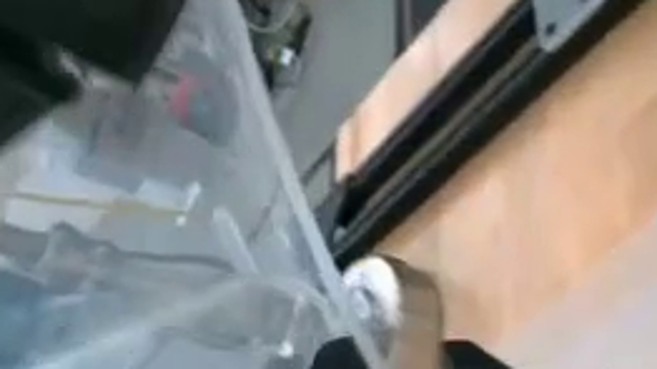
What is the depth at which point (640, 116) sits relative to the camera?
428 millimetres

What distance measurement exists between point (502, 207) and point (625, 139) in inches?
4.09

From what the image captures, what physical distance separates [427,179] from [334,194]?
141 millimetres

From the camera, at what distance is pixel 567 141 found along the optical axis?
0.480m

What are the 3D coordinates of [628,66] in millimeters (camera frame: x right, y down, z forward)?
(167, -65, 453)

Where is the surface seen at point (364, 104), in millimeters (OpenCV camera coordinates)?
(35, -75, 776)

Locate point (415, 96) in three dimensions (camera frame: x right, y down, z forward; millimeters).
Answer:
(71, -71, 669)

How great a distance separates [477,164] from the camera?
565 mm

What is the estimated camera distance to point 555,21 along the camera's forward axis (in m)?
0.497

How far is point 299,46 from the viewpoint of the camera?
13.555ft

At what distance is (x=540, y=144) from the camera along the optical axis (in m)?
0.503

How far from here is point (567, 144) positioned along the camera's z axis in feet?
1.571

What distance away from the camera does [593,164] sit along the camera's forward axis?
0.451m

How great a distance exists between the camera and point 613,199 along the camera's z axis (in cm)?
42.6
